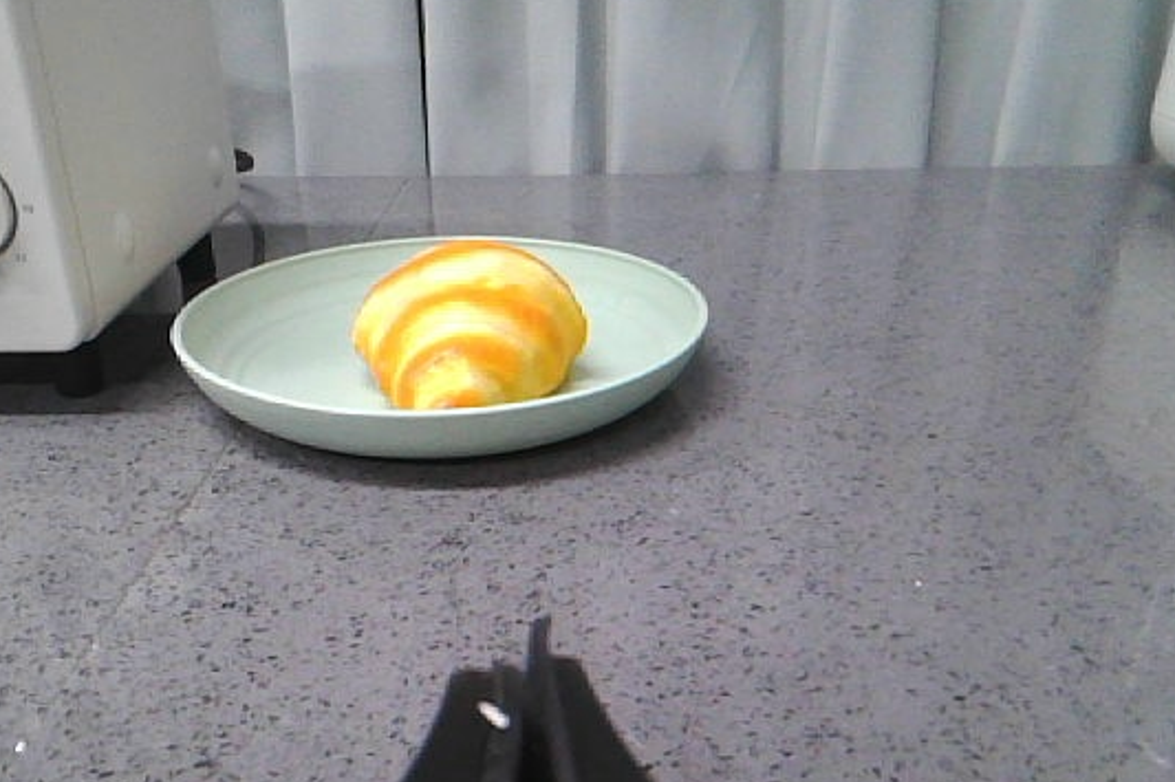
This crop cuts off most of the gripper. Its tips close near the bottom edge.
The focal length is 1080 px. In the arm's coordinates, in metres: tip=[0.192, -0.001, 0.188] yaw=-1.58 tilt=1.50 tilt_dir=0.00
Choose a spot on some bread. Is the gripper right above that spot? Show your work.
Bread: at (472, 324)
Where the gripper would land: below the picture
Gap right in the picture: about -0.016 m
Gap up in the picture: about 0.248 m
Picture right, in the arm's axes = (cos(yaw), sin(yaw)) = (cos(-1.58), sin(-1.58)) = (-0.009, -1.000)
Picture up, in the arm's axes = (-sin(yaw), cos(yaw)) = (1.000, -0.009)
Move = gap right * picture right + gap up * picture up = -0.016 * (-0.009, -1.000) + 0.248 * (1.000, -0.009) = (0.248, 0.014) m
New position = tip + move = (0.192, -0.001) + (0.248, 0.014) = (0.440, 0.013) m
Distance to move = sqrt(0.248^2 + 0.014^2) = 0.248 m
Lined up (within 0.02 m)? 0.248 >= 0.02, so no
